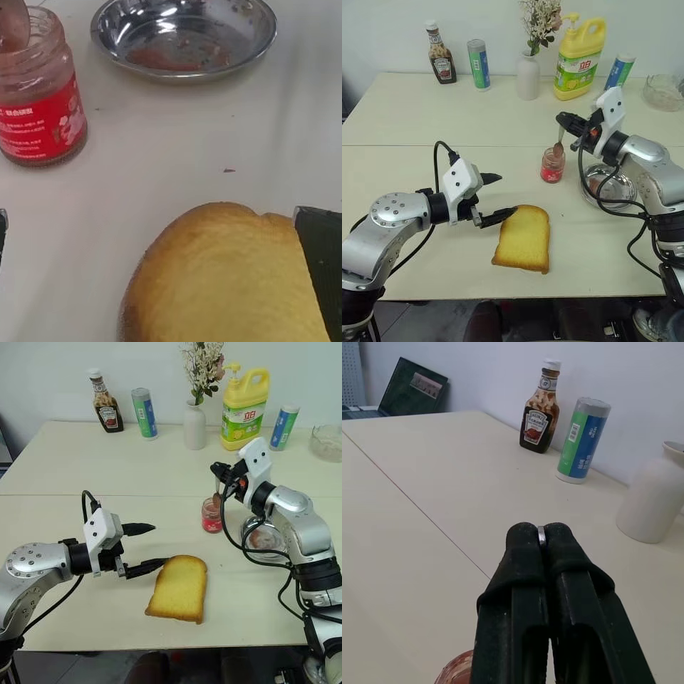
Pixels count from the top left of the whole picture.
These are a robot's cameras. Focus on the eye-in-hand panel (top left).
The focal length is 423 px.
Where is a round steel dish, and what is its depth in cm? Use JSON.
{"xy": [186, 28], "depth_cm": 34.9}
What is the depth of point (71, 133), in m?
0.246
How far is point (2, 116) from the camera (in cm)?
22.7
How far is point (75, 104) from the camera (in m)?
0.240
